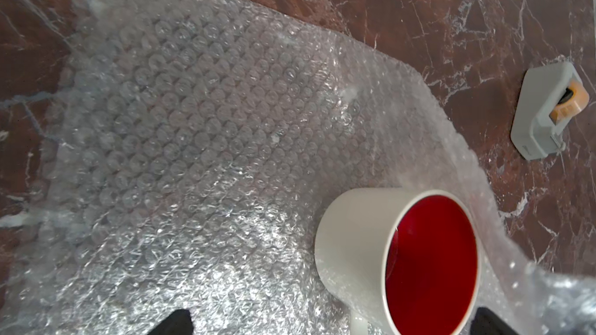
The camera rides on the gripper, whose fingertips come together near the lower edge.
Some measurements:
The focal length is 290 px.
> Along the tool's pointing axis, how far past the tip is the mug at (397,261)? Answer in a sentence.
Counting only the direction the gripper points, the mug at (397,261) is ahead of the jaw tips by 0.11 m.
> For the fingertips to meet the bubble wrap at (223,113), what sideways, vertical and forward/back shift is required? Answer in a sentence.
To land the fingertips on the bubble wrap at (223,113), translate the gripper 0.07 m to the left, 0.02 m up and 0.12 m forward.
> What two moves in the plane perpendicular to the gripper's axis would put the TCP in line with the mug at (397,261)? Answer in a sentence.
The gripper should go 0.05 m to the right and 0.09 m down.
